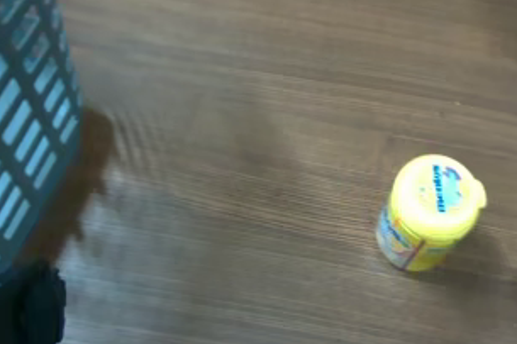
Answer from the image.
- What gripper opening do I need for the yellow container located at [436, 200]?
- approximately 2.1 inches
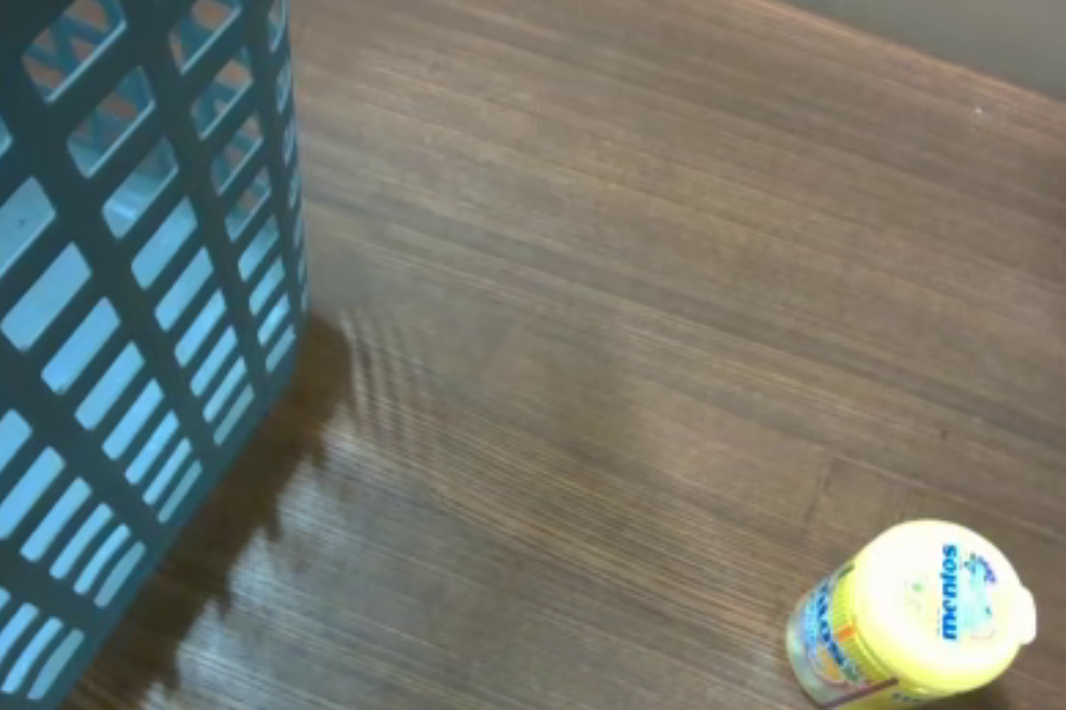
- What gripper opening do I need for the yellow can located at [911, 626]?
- approximately 2.1 inches
